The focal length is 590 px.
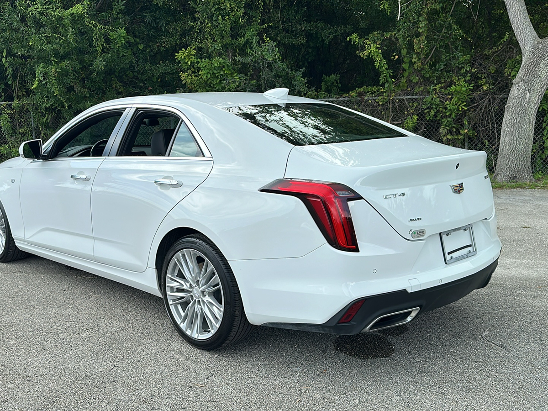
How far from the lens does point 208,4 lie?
41.2 ft

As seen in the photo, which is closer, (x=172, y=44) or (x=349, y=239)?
(x=349, y=239)

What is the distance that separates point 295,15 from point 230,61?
8.91 ft

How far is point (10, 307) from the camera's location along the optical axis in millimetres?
4598

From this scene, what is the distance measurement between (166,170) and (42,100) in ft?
33.7

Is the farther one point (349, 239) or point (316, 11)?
point (316, 11)

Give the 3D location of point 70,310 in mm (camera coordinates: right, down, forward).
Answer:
(-1580, 814, 4546)

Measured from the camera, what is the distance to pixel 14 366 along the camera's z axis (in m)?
3.54

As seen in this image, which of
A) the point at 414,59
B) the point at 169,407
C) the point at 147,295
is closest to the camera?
the point at 169,407

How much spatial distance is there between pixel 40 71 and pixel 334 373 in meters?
10.8

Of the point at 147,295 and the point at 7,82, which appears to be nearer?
the point at 147,295

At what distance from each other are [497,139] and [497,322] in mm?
8567

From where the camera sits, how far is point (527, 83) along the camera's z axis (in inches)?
421

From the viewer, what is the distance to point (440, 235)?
337 centimetres

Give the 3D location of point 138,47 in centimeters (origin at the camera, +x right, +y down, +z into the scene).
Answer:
(-319, -370, 1381)

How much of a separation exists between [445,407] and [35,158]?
3.90m

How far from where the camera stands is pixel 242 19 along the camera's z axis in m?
12.9

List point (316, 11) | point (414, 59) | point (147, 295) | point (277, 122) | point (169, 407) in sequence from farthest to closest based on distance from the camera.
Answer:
1. point (316, 11)
2. point (414, 59)
3. point (147, 295)
4. point (277, 122)
5. point (169, 407)

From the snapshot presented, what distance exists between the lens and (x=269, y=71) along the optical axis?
13004mm

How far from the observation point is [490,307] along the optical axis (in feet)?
14.8

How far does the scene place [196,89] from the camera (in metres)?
12.9

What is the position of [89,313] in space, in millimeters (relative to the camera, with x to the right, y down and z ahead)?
(-1409, 824, 4472)

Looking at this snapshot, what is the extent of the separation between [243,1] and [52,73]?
14.0ft
